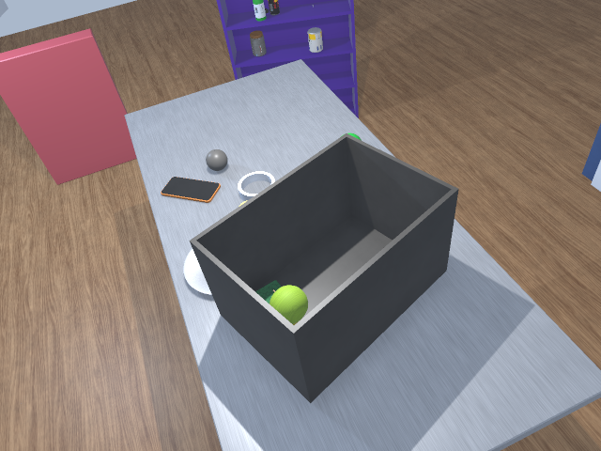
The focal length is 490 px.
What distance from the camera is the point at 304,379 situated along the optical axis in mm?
757

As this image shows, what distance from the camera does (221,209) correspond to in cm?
118.5

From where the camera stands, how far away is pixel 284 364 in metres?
0.80

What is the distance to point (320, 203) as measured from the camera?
100.7 cm

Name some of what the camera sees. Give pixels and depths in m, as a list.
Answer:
- phone [191,189]: 1.238 m
- ball [216,160]: 1.250 m

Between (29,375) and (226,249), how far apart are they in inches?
60.77

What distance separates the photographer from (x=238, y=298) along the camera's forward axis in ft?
2.57

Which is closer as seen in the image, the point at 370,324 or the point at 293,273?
the point at 370,324

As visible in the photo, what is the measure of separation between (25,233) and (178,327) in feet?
3.74

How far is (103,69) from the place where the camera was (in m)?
2.51

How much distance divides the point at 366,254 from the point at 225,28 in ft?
6.25

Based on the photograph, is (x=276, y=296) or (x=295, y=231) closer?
(x=276, y=296)

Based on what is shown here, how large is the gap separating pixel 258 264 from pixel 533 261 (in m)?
1.52

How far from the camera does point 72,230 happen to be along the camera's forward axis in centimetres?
252.7

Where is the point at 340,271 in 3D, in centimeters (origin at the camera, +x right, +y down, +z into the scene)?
(8.2, 9.4, 100.4)

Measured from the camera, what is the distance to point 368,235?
106.3 centimetres

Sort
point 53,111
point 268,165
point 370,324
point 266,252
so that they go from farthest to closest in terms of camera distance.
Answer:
point 53,111 → point 268,165 → point 266,252 → point 370,324

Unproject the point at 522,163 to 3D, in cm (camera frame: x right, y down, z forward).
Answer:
(112.8, -31.1, 246.7)
